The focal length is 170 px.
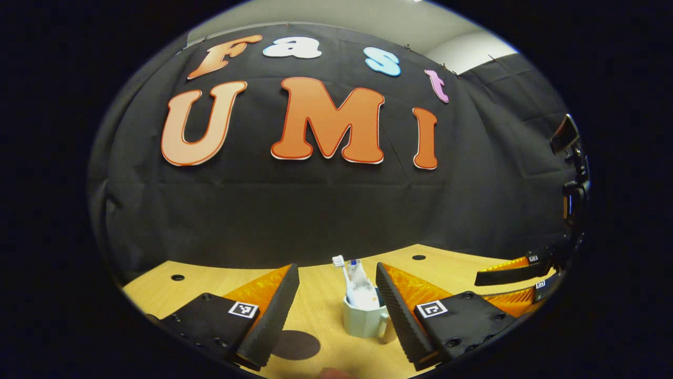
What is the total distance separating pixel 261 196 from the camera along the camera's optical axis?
0.465 m

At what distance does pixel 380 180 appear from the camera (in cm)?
59.7

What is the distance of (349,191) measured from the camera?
56.0 cm

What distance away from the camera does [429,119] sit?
0.653m

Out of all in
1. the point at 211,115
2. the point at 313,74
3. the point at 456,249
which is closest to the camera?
the point at 211,115

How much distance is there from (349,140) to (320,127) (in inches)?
4.23

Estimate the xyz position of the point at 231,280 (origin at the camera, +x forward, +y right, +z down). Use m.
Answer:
(0.383, -0.325, 0.308)

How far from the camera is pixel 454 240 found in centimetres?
58.5

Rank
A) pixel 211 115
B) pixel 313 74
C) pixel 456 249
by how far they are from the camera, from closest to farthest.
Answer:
pixel 211 115 < pixel 313 74 < pixel 456 249

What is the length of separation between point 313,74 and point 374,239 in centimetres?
74.1

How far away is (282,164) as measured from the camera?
18.61 inches

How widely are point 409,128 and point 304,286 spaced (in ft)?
2.504

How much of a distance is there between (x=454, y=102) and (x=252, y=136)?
1066 millimetres

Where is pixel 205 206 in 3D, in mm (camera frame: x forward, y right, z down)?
(403, -398, 43)

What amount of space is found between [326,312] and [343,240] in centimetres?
31.1

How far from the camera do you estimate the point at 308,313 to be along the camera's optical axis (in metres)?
0.285

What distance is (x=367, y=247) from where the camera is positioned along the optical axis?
61.2cm

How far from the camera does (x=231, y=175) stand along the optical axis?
16.57 inches

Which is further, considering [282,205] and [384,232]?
[384,232]

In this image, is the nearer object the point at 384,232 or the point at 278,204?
the point at 278,204

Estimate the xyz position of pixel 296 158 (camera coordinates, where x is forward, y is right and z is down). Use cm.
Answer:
(48.1, -11.7, -11.8)

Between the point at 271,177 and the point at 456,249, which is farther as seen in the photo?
the point at 456,249

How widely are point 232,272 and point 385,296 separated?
21.86 inches
